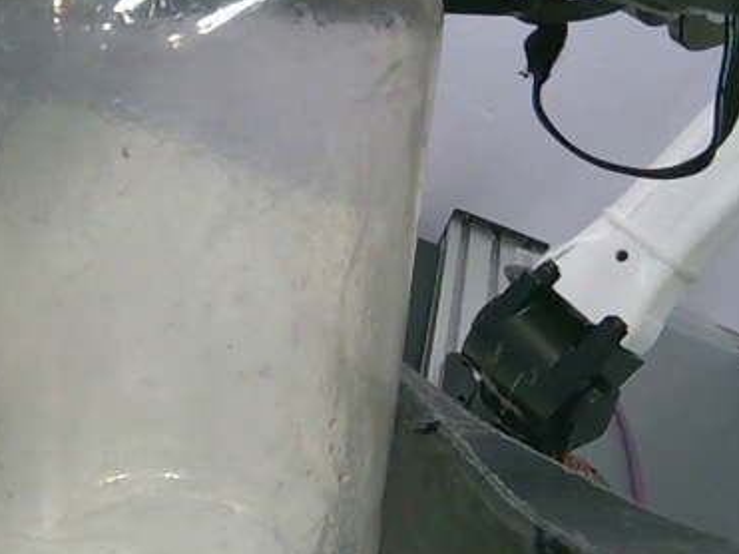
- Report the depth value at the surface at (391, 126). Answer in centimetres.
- About 9.1 centimetres.
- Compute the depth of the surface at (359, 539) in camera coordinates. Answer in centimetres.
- About 11.5 centimetres.
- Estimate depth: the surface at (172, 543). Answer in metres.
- About 0.100 metres.
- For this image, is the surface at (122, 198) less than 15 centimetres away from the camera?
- Yes.
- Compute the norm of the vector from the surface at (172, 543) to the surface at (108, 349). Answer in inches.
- About 1.1 inches.
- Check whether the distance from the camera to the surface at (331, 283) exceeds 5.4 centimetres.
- Yes.
